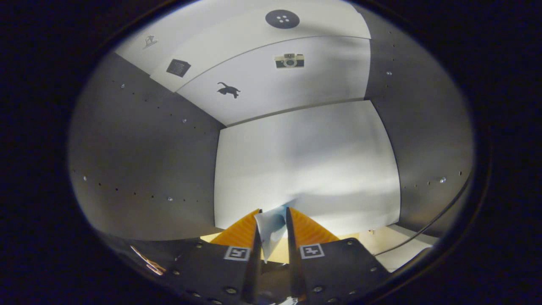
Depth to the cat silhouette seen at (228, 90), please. ~8.6 inches.
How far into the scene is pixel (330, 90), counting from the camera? ~8.6 inches.
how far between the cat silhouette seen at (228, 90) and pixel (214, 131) ~4.8 inches.
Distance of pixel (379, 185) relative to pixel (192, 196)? ~12.4 inches.
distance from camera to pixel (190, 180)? ~8.6 inches.
